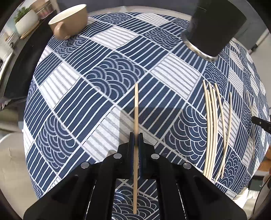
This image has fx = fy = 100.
So how far away from us is the blue patterned tablecloth @ 105,79 in this picture? (Unit: cm)
roughly 14.8 cm
i need the depth for the spot at pixel 217,60
(Unit: cm)
roughly 18.9 cm
Is the spot at pixel 172,63 nearer to the camera than the spot at pixel 88,87, or the other way round?
the spot at pixel 88,87
Estimate the true distance between the spot at pixel 172,63 and the blue patterned tablecloth @ 105,79. (Unit: cm)
roughly 12.0 cm
I need to know: is the spot at pixel 180,98 over 8 cm from the camera?
yes
what is distance of the spot at pixel 53,121 to the camera
(Unit: cm)
roughly 12.5 cm
So how far is the spot at pixel 217,60 from the spot at pixel 53,121? (Unit: cm)
roughly 38.5 cm
Next, the distance between the spot at pixel 207,118 and the spot at pixel 180,98. (Unit: cm)
roughly 6.0 cm
